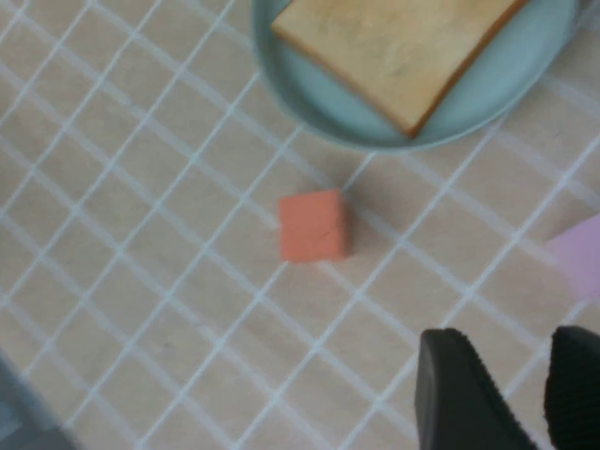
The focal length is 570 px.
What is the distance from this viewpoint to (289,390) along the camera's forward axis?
34.1cm

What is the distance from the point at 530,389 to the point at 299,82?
22.6cm

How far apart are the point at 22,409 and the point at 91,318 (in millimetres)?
259

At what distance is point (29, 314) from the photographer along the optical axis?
38.9 cm

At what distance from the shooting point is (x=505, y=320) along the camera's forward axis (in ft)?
1.049

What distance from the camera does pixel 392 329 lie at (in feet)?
1.091

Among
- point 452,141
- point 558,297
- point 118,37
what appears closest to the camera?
point 558,297

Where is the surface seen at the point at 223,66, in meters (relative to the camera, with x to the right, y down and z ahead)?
(-0.052, -0.107, 0.384)

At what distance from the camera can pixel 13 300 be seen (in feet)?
1.293

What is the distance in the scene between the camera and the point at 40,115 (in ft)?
1.356

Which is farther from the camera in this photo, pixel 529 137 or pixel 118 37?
pixel 118 37

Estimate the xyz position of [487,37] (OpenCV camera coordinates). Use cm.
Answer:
(10.6, -10.6, 33.0)

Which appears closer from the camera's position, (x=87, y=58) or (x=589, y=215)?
(x=589, y=215)

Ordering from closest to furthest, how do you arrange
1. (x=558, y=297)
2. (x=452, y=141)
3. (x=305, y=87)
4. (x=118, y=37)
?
(x=558, y=297) < (x=452, y=141) < (x=305, y=87) < (x=118, y=37)

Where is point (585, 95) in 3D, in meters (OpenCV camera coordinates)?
(0.159, -0.072, 0.326)

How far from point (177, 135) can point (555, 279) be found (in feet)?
0.820

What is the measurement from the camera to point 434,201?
338mm

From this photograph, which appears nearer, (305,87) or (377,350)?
(377,350)

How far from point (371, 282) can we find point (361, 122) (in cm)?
9.9

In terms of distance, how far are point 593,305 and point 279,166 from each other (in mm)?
195

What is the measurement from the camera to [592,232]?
285 millimetres

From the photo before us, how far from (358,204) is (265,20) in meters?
0.134

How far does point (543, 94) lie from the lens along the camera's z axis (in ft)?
1.088
